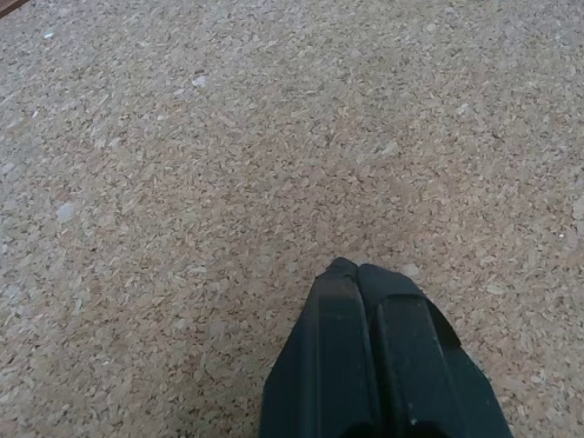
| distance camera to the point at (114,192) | 12.5 centimetres |
